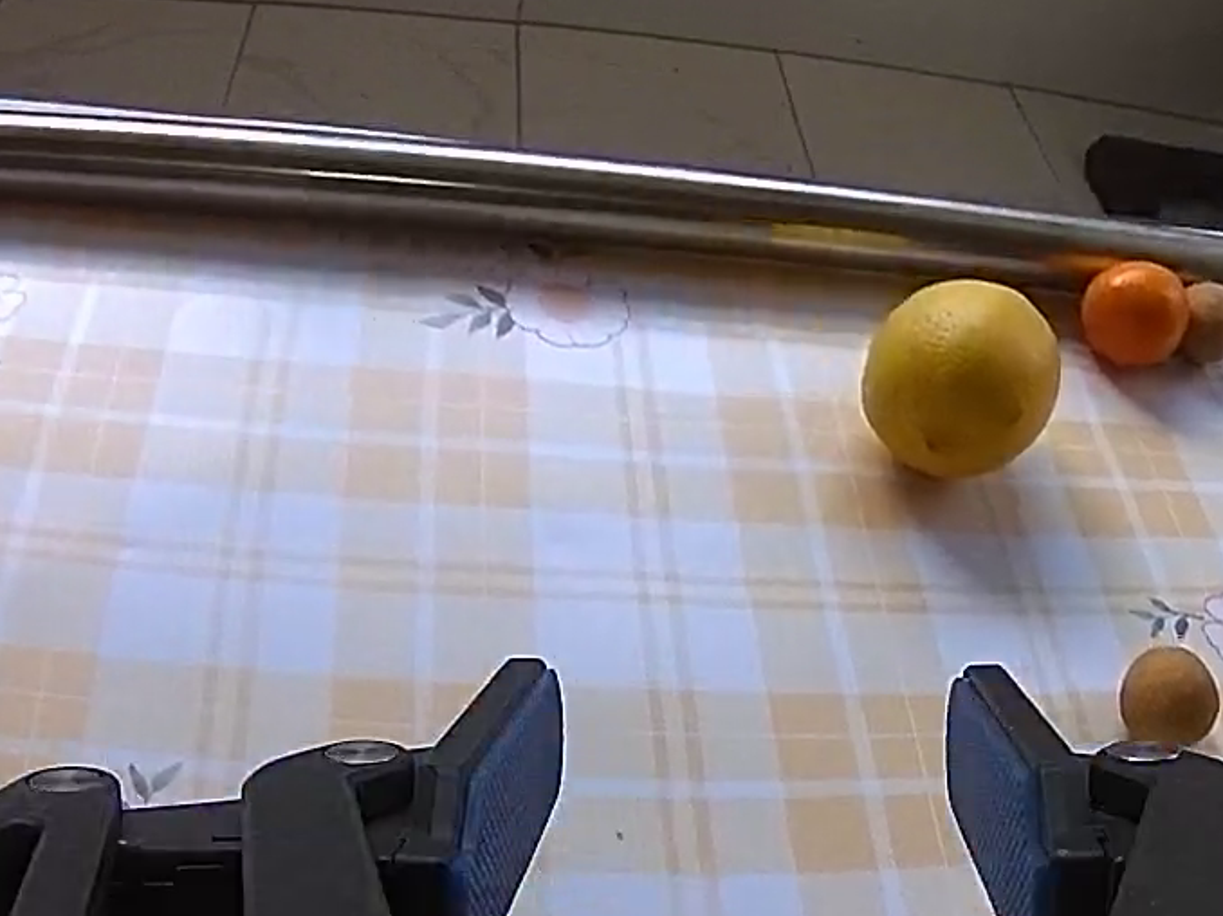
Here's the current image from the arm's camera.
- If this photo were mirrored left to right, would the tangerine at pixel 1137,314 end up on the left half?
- Yes
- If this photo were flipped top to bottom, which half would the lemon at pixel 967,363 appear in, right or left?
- Right
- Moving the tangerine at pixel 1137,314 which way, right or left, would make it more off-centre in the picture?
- Right
